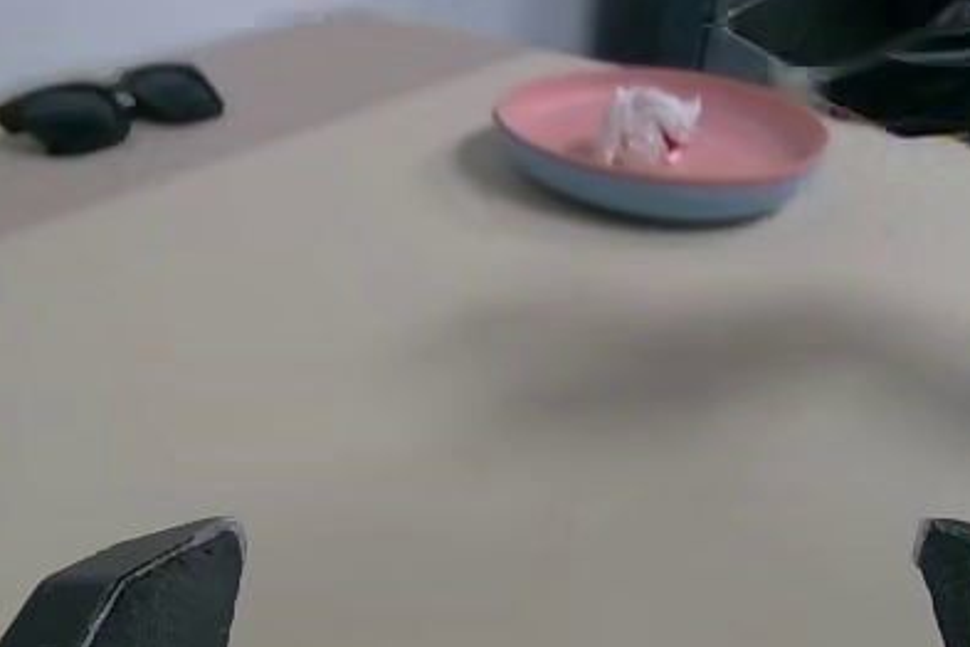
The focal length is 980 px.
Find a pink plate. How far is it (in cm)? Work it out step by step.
Position in the image: (756, 139)
Edges: (497, 110), (826, 140)
Apparent span = √((826 - 497)² + (140 - 110)²) = 330 px
Physical span ≈ 19.1 cm
Distance = focal length · physical span / apparent span = 980 · 19.1 / 330 = 56.7 cm
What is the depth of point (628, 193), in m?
0.49
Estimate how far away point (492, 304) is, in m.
0.43
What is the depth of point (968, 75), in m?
0.29
